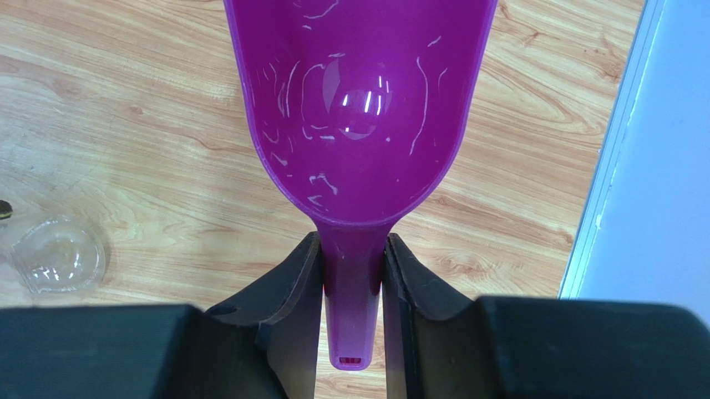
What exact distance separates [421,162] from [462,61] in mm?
28

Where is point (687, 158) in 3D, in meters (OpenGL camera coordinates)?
(0.326, 0.038, -0.342)

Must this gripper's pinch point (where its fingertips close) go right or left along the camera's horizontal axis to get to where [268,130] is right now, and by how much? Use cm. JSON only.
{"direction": "left", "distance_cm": 2.2}

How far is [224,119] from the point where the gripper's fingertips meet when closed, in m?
0.187

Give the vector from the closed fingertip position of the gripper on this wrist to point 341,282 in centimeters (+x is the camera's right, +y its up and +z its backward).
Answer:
(-0.2, -1.3, 2.3)

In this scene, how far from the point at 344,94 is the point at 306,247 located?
0.175 ft

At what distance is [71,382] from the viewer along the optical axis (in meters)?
0.030

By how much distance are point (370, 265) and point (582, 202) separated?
323 millimetres

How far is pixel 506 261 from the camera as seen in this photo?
1.121ft

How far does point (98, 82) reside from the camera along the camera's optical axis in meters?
0.268

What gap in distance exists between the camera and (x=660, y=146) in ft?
1.183

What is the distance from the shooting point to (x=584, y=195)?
13.86 inches

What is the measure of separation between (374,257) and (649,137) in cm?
39.8

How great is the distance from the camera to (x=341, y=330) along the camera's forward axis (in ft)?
0.469

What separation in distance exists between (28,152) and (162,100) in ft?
0.336

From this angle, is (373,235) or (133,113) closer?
(373,235)

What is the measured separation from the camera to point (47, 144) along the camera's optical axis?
0.265m

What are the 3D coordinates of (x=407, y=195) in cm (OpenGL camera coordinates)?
(1.7, 0.1, -10.5)

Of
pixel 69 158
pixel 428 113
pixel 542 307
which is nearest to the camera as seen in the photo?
pixel 542 307

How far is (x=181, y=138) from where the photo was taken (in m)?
0.282

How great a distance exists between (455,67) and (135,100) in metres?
0.269

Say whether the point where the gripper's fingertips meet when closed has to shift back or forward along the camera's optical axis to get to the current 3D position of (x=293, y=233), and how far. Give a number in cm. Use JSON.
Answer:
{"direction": "forward", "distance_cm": 15.4}

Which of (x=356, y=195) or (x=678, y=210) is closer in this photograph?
(x=356, y=195)

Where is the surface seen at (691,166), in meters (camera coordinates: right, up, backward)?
(0.327, 0.030, -0.340)

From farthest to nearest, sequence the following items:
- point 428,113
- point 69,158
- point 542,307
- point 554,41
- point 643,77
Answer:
point 643,77 → point 554,41 → point 69,158 → point 428,113 → point 542,307

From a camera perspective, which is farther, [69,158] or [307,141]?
[69,158]

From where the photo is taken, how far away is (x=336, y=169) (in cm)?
10.3
